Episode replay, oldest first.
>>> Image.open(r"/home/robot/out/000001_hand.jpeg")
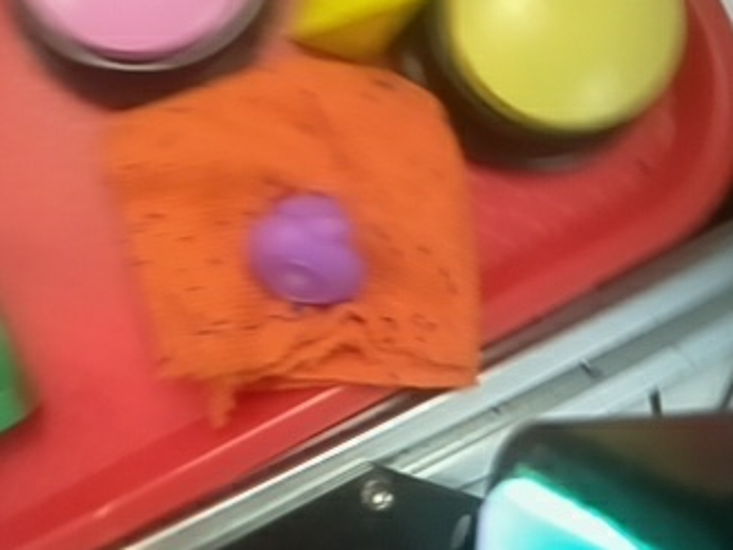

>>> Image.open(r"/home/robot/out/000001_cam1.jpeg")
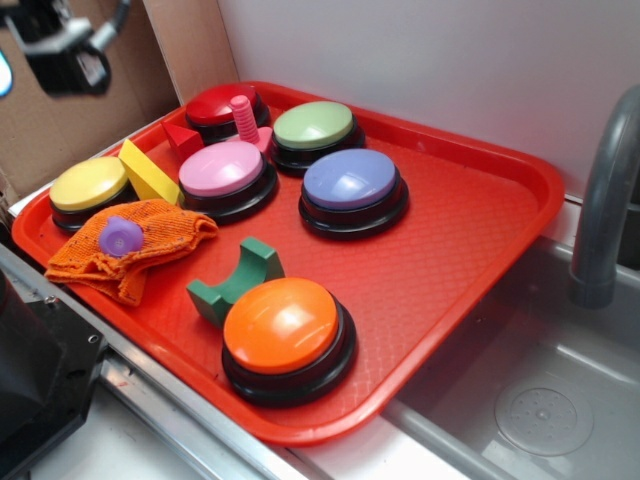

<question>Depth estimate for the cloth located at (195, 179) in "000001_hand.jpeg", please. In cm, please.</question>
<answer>About 20.8 cm</answer>
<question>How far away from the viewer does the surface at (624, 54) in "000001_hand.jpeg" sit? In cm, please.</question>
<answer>About 22.6 cm</answer>
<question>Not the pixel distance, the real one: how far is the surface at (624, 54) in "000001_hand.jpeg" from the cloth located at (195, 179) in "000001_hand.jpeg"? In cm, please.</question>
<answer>About 12.9 cm</answer>
